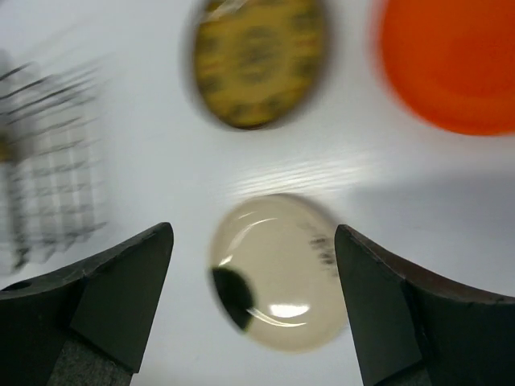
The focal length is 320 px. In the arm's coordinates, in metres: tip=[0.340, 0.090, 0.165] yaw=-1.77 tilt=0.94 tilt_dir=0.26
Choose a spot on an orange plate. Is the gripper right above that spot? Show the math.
Orange plate: pixel (447, 50)
Where the gripper would land: (346, 204)
Error right in the image ~ 0.074 m
Error up in the image ~ 0.117 m
Image right, in the arm's axes = (cos(yaw), sin(yaw)) = (cos(-1.77), sin(-1.77)) = (-0.198, -0.980)
Image up, in the arm's axes = (-sin(yaw), cos(yaw)) = (0.980, -0.198)
Move = error right * image right + error up * image up = 0.074 * (-0.198, -0.980) + 0.117 * (0.980, -0.198) = (0.100, -0.096) m
Goal = tip + move = (0.340, 0.090) + (0.100, -0.096) = (0.440, -0.006) m
Distance to move = sqrt(0.100**2 + (-0.096)**2) = 0.139 m
Lined up (within 0.02 m)? 0.139 >= 0.02, so no
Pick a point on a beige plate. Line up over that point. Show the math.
Beige plate: pixel (276, 241)
Where the gripper would land: (346, 204)
Error right in the image ~ -0.067 m
Error up in the image ~ -0.040 m
Image right, in the arm's axes = (cos(yaw), sin(yaw)) = (cos(-1.77), sin(-1.77)) = (-0.198, -0.980)
Image up, in the arm's axes = (-sin(yaw), cos(yaw)) = (0.980, -0.198)
Move = error right * image right + error up * image up = -0.067 * (-0.198, -0.980) + (-0.040) * (0.980, -0.198) = (-0.026, 0.074) m
Goal = tip + move = (0.340, 0.090) + (-0.026, 0.074) = (0.314, 0.164) m
Distance to move = sqrt((-0.026)**2 + 0.074**2) = 0.078 m
Lined up to begin with (within 0.02 m)? 0.078 >= 0.02, so no
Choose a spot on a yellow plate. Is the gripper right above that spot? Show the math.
Yellow plate: pixel (260, 48)
Where the gripper would land: (346, 204)
Error right in the image ~ -0.082 m
Error up in the image ~ 0.146 m
Image right, in the arm's axes = (cos(yaw), sin(yaw)) = (cos(-1.77), sin(-1.77)) = (-0.198, -0.980)
Image up, in the arm's axes = (-sin(yaw), cos(yaw)) = (0.980, -0.198)
Move = error right * image right + error up * image up = -0.082 * (-0.198, -0.980) + 0.146 * (0.980, -0.198) = (0.159, 0.051) m
Goal = tip + move = (0.340, 0.090) + (0.159, 0.051) = (0.499, 0.141) m
Distance to move = sqrt(0.159**2 + 0.051**2) = 0.167 m
Lined up (within 0.02 m)? 0.167 >= 0.02, so no
